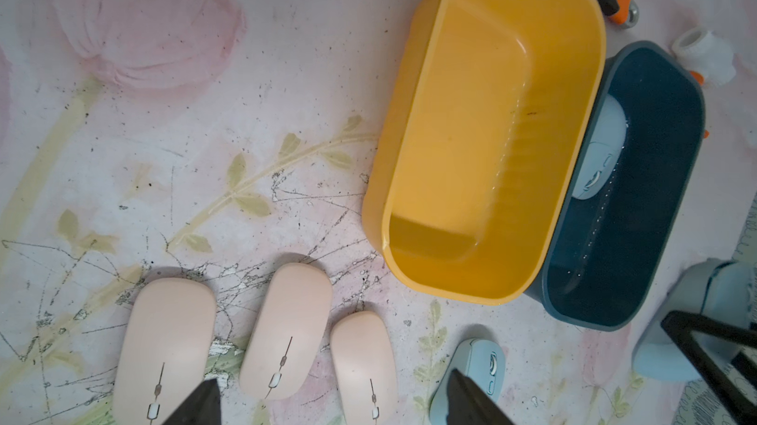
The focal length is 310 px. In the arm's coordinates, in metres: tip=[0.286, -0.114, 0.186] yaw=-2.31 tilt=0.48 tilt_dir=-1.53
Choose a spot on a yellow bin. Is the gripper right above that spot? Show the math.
Yellow bin: at (505, 50)
Going straight down, the gripper lands at: (263, 259)
Gap right in the picture: about 0.229 m
Gap up in the picture: about 0.171 m
Picture right, in the arm's axes = (cos(yaw), sin(yaw)) = (cos(-2.31), sin(-2.31)) = (-0.674, -0.739)
Picture up, in the arm's axes = (-sin(yaw), cos(yaw)) = (0.739, -0.674)
Move = gap right * picture right + gap up * picture up = 0.229 * (-0.674, -0.739) + 0.171 * (0.739, -0.674) = (-0.028, -0.284) m
New position = tip + move = (0.286, -0.114) + (-0.028, -0.284) = (0.258, -0.398) m
Length of the move = sqrt((-0.028)^2 + (-0.284)^2) = 0.285 m
Lined up (within 0.02 m)? 0.285 >= 0.02, so no
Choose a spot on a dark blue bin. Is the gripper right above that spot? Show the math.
Dark blue bin: at (591, 284)
Going straight down, the gripper lands at: (263, 259)
Gap right in the picture: about 0.370 m
Gap up in the picture: about -0.057 m
Picture right, in the arm's axes = (cos(yaw), sin(yaw)) = (cos(-2.31), sin(-2.31)) = (-0.674, -0.739)
Picture up, in the arm's axes = (-sin(yaw), cos(yaw)) = (0.739, -0.674)
Move = gap right * picture right + gap up * picture up = 0.370 * (-0.674, -0.739) + (-0.057) * (0.739, -0.674) = (-0.292, -0.235) m
New position = tip + move = (0.286, -0.114) + (-0.292, -0.235) = (-0.006, -0.349) m
Length of the move = sqrt((-0.292)^2 + (-0.235)^2) = 0.375 m
Lined up (within 0.02 m)? 0.375 >= 0.02, so no
